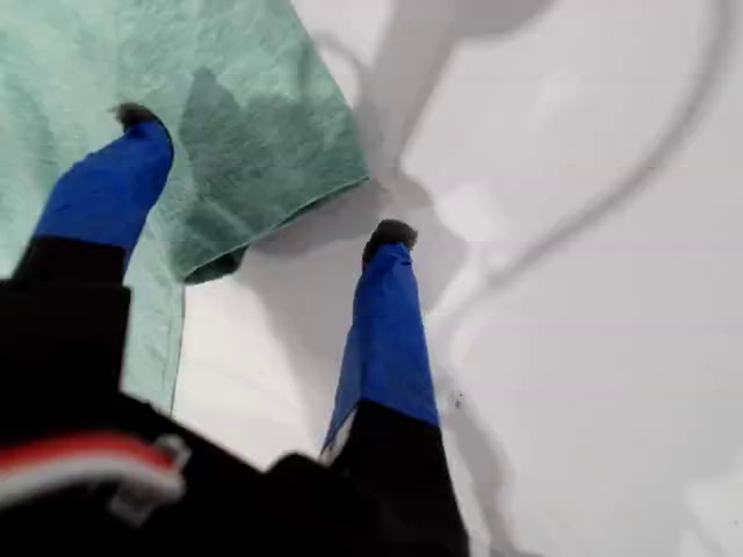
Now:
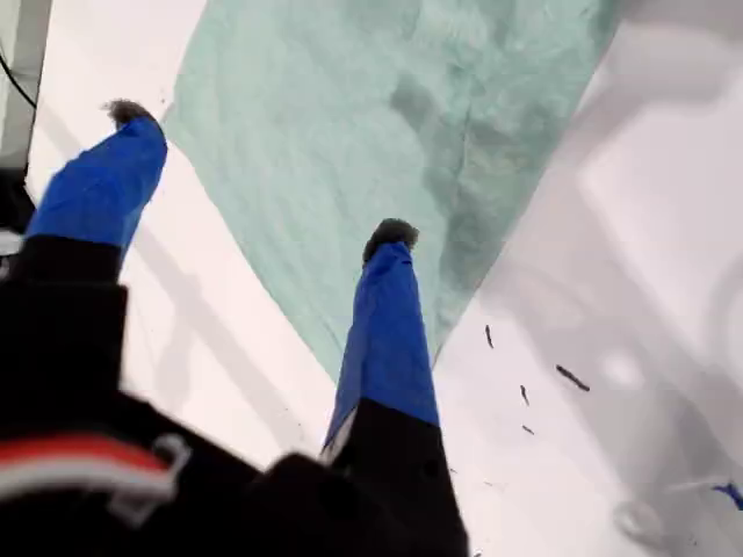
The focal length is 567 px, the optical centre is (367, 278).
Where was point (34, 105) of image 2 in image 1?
out of view
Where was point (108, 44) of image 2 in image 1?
out of view
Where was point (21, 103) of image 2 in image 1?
out of view
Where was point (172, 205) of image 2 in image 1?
out of view
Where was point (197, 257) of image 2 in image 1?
out of view
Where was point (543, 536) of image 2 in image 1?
out of view
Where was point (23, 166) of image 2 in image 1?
out of view
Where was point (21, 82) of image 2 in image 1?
out of view
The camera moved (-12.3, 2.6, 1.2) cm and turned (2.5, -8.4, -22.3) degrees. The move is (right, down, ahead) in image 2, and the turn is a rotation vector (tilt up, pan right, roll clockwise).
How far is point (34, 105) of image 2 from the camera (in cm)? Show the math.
In image 1: out of view, so can't triangulate
Estimated depth ≈ 65.2 cm
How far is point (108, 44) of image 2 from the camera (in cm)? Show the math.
In image 1: out of view, so can't triangulate
Estimated depth ≈ 46.9 cm
